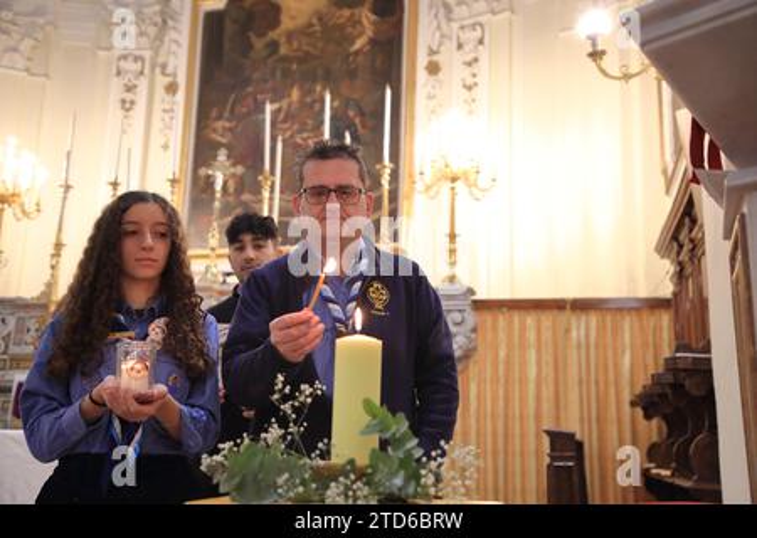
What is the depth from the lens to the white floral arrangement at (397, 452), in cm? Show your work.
Opposite edges: (203, 457), (475, 455)
Real span parallel to the image plane ≈ 31.7 cm
Apparent span = √((475 - 203)² + (457 - 455)²) = 272 px
Focal length ≈ 770 px
Depth = focal length · real span / apparent span = 770 · 31.7 / 272 = 89.7 cm
